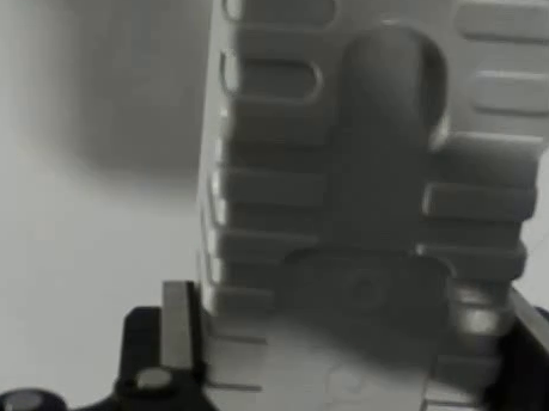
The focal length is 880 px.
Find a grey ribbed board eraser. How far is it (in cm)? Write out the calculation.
Position in the image: (383, 67)
Endpoints: (199, 206), (519, 231)
Size in pixels = sqrt((519 - 199)**2 + (231 - 206)**2) = 321 px
True size ~ 5.4 cm
Depth = focal length * true size / size in pixels = 880 * 5.4 / 321 = 14.8 cm
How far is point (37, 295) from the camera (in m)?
0.346
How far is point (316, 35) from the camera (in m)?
0.133
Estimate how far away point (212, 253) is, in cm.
14.5
